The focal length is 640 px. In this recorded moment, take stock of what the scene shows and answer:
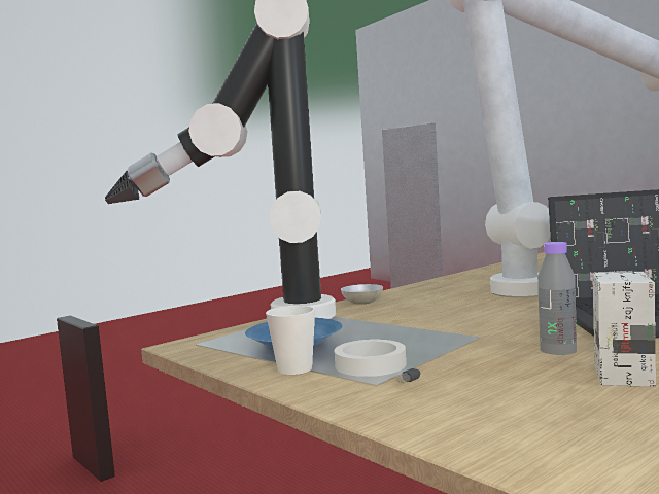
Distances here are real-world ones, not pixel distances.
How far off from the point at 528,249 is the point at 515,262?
3.7cm

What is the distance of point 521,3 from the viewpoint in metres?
1.26

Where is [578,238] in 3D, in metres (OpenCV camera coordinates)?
(0.447, -0.016, 1.167)

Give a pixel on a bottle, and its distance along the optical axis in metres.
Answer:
(556, 302), 0.899 metres

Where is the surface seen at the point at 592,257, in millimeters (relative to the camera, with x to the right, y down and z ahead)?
(472, 19, 1166)

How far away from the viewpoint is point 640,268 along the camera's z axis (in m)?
1.16

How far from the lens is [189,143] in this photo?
46.04 inches

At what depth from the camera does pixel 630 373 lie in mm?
766

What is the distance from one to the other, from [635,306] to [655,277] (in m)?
0.46

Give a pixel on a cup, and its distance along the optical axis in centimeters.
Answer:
[292, 338], 87.3 centimeters

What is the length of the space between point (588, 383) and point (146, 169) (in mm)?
818

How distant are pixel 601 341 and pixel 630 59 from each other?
2.861 ft

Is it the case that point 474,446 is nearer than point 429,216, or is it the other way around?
point 474,446

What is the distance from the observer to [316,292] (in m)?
1.21

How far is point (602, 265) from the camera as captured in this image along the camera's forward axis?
45.84 inches

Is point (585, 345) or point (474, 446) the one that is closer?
point (474, 446)

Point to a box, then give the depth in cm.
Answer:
(624, 328), 76.2 cm

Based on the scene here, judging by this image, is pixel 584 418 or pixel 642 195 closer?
pixel 584 418

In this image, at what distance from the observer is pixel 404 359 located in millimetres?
885

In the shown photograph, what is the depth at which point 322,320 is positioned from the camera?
1112mm
